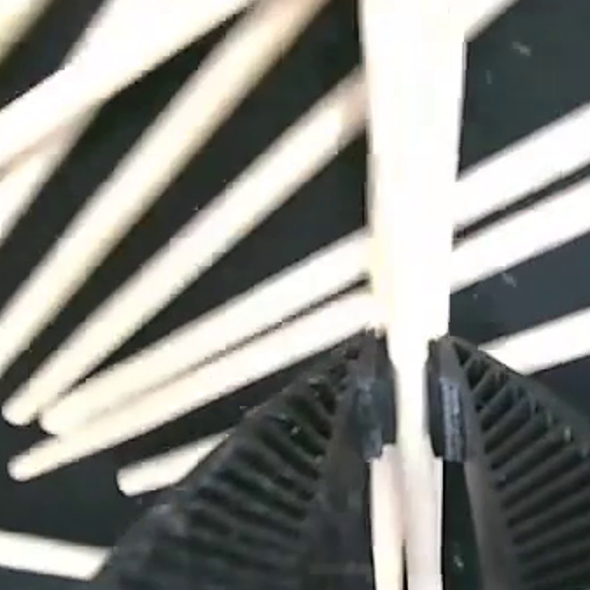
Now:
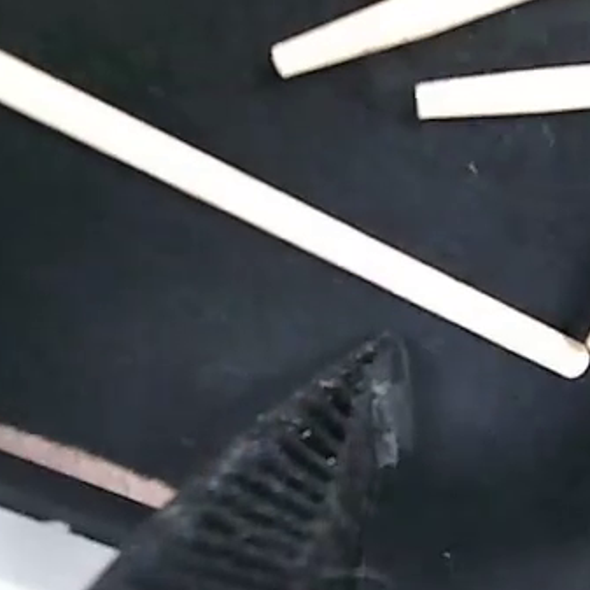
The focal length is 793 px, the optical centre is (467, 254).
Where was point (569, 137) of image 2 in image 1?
hidden
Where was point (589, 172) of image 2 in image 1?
hidden
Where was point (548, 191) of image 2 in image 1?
hidden
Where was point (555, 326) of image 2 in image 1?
hidden
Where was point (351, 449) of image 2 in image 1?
on the gripper
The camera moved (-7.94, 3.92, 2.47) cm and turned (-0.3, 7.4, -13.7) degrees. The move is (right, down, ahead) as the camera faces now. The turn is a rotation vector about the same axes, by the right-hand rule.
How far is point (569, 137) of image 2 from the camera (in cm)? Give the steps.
In image 1: hidden, so can't triangulate
Depth by eye ≈ 11.4 cm
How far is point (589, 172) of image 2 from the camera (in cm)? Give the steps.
In image 1: hidden, so can't triangulate
Depth by eye ≈ 11.6 cm
